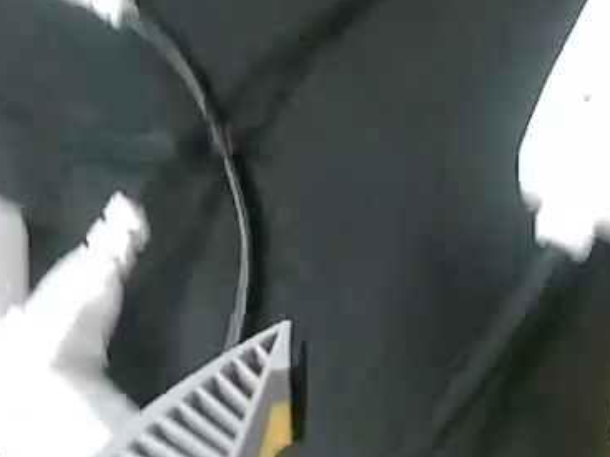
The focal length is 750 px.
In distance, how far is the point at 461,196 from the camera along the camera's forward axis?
172 mm

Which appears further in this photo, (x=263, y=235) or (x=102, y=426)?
(x=263, y=235)

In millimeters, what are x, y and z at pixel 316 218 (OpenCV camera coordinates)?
(3, -2, 183)

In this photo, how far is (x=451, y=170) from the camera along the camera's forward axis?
17.4 cm

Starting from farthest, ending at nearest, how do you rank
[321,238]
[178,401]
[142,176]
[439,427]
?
[142,176] → [321,238] → [439,427] → [178,401]

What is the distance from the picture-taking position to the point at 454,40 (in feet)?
0.597

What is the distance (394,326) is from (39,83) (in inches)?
5.03

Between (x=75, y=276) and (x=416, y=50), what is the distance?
98 mm

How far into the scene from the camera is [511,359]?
16.0cm

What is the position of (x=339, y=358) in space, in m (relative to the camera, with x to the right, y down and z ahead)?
(0.008, 0.030, 0.173)

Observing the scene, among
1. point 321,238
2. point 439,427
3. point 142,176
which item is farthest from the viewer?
point 142,176

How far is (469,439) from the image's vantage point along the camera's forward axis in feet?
0.522

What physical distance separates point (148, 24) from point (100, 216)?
0.056m

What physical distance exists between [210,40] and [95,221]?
58 mm

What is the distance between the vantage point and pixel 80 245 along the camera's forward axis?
204mm

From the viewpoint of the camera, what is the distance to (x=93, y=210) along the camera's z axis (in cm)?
20.5

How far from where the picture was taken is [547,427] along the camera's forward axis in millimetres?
155

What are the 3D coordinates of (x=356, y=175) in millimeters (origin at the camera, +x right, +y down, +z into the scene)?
(12, -13, 182)

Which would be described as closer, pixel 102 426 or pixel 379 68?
pixel 102 426

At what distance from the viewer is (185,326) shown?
0.615 feet

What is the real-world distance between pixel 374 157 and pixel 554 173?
46 mm

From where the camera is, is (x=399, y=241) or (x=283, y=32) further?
(x=283, y=32)

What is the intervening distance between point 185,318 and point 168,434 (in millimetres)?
89
